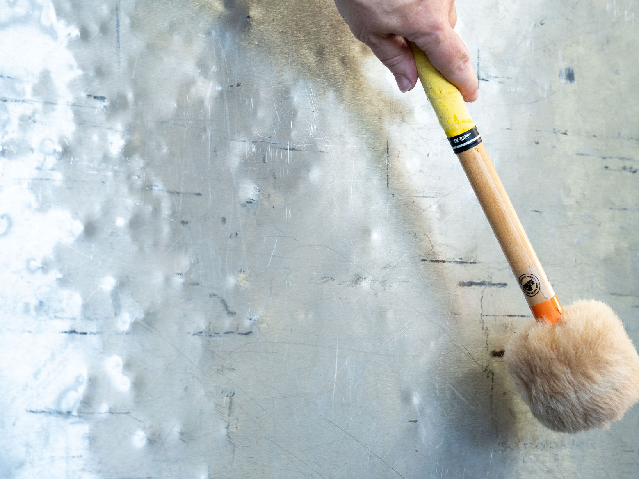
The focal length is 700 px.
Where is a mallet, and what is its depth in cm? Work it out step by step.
Pixel: (559, 340)
Edge pixels: (414, 45), (606, 427)
Size in pixels = sqrt((606 - 414)**2 + (427 - 45)**2) = 428 px
True size ~ 30.7 cm
Distance from the camera = focal length * true size / size in pixels = 700 * 30.7 / 428 = 50.2 cm
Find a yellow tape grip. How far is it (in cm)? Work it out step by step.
Pixel: (442, 96)
Edge pixels: (411, 43), (463, 131)
Size in pixels = sqrt((463 - 411)**2 + (131 - 43)**2) = 102 px
True size ~ 7.5 cm
Distance from the camera = focal length * true size / size in pixels = 700 * 7.5 / 102 = 51.5 cm
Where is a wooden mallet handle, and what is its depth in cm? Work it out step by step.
Pixel: (489, 190)
Edge pixels: (414, 44), (555, 321)
Size in pixels = sqrt((555 - 414)**2 + (321 - 44)**2) = 311 px
True size ~ 22.8 cm
Distance from the camera = focal length * true size / size in pixels = 700 * 22.8 / 311 = 51.3 cm
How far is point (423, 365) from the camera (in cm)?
57.2
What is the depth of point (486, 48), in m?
0.607
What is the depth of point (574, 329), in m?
0.494
